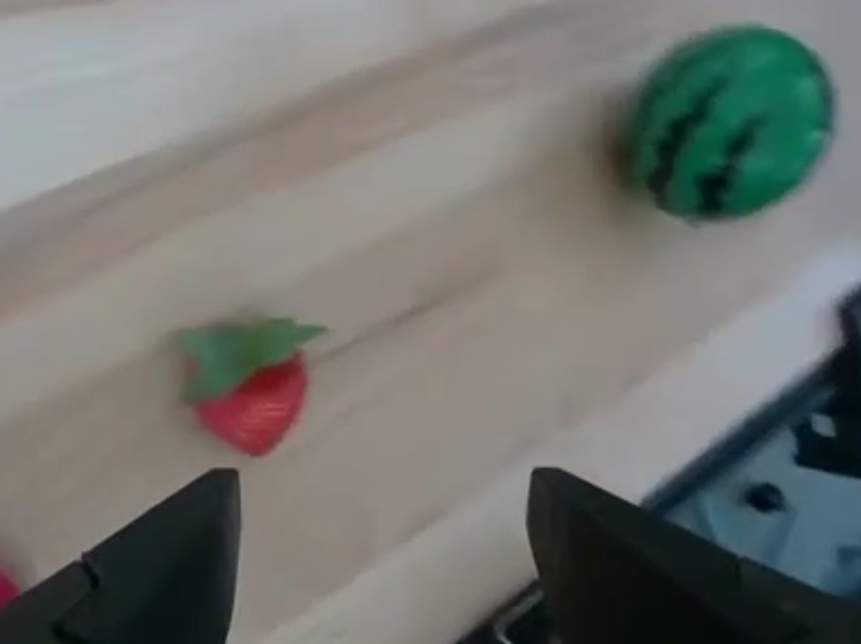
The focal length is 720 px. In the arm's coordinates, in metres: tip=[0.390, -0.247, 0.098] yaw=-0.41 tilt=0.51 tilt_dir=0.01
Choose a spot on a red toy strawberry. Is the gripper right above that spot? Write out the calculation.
Red toy strawberry: at (243, 353)
Where the gripper would land: (225, 418)
Offset right in the picture ≈ 0.006 m
Offset up in the picture ≈ 0.016 m
Picture right, in the arm's axes = (cos(yaw), sin(yaw)) = (cos(-0.41), sin(-0.41)) = (0.917, -0.399)
Picture up, in the arm's axes = (-sin(yaw), cos(yaw)) = (0.399, 0.917)
Move = offset right · picture right + offset up · picture up = 0.006 · (0.917, -0.399) + 0.016 · (0.399, 0.917) = (0.012, 0.012) m
Target = tip + move = (0.390, -0.247) + (0.012, 0.012) = (0.402, -0.235) m
Distance to move = √(0.012² + 0.012²) = 0.017 m
Lined up (within 0.02 m)? 0.017 < 0.02, so yes
